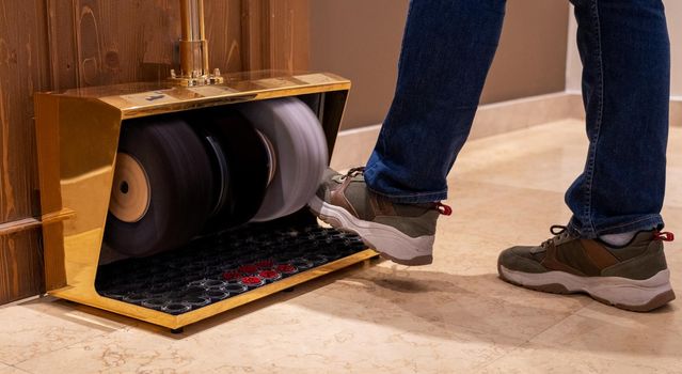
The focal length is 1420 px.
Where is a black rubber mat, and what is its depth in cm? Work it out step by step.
Pixel: (223, 265)
Endpoints: (97, 291), (360, 239)
Size in the image = sqrt((360 - 97)^2 + (291 - 239)^2) = 268 px
Actual size ≈ 44.3 cm
Distance from the camera = focal length * actual size / size in the image = 1420 * 44.3 / 268 = 234.7 cm
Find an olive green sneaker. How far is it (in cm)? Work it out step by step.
Pixel: (593, 268)
Endpoints: (497, 260), (668, 275)
Size in the image = sqrt((668 - 497)^2 + (275 - 260)^2) = 172 px
Actual size ≈ 27.3 cm
Distance from the camera = focal length * actual size / size in the image = 1420 * 27.3 / 172 = 225.4 cm
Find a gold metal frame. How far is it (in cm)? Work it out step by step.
Pixel: (93, 168)
Endpoints: (42, 219), (349, 81)
Size in the image = sqrt((349 - 42)^2 + (219 - 81)^2) = 337 px
Actual size ≈ 51.9 cm
Distance from the camera = focal length * actual size / size in the image = 1420 * 51.9 / 337 = 218.7 cm
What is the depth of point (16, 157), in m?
2.226
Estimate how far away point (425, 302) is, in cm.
226.0
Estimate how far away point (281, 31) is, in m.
2.706
